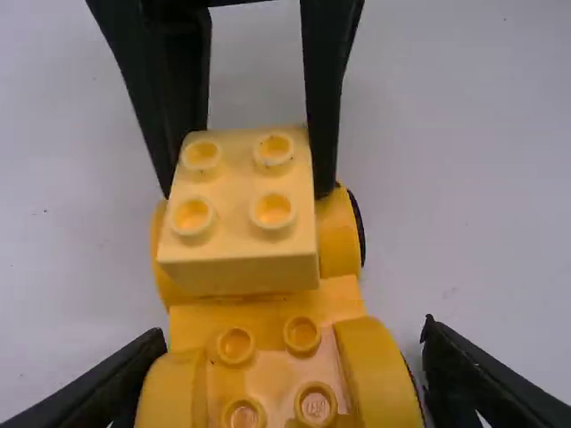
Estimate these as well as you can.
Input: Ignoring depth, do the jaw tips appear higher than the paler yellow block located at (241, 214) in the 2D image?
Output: No.
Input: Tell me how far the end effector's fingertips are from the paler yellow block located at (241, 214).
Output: The gap is 4.2 cm.
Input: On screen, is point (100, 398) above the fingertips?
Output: No.
